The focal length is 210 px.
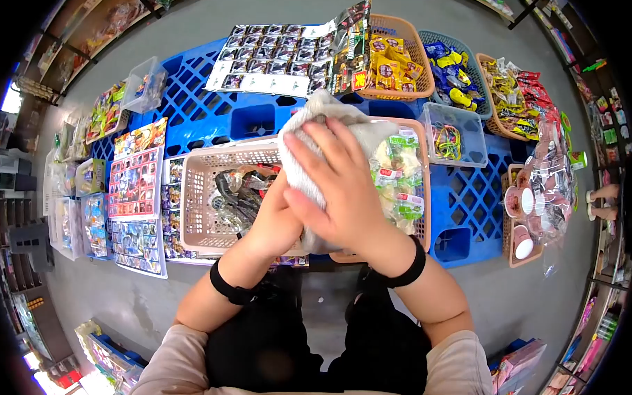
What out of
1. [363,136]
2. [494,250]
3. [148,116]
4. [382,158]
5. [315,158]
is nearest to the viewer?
[315,158]

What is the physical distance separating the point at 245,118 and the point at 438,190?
1.941ft

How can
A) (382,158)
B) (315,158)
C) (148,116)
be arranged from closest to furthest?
(315,158) → (382,158) → (148,116)

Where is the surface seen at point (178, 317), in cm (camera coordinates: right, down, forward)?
(-20.8, 18.0, 23.6)

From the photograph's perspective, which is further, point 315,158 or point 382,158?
point 382,158

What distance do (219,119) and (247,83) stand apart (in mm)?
142

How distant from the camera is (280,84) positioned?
0.570 m

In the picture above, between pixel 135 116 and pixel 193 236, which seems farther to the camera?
pixel 135 116

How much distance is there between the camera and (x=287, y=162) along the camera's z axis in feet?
0.649

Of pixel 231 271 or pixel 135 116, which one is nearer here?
pixel 231 271

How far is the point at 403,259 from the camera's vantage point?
8.88 inches

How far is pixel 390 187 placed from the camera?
44.4cm

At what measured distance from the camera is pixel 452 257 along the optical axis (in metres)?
0.583

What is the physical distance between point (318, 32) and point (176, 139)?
591 millimetres

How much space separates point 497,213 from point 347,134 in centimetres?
79.7

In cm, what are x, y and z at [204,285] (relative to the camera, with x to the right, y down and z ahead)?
(-14.8, 11.6, 24.0)

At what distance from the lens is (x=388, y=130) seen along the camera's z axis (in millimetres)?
231

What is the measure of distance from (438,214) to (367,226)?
41.9 cm

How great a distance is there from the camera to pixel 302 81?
566 millimetres

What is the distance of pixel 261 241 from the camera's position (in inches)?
8.75

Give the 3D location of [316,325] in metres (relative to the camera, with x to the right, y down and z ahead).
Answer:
(0.003, 0.447, 0.651)

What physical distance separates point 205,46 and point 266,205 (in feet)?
2.541

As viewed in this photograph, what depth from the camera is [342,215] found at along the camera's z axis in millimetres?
202
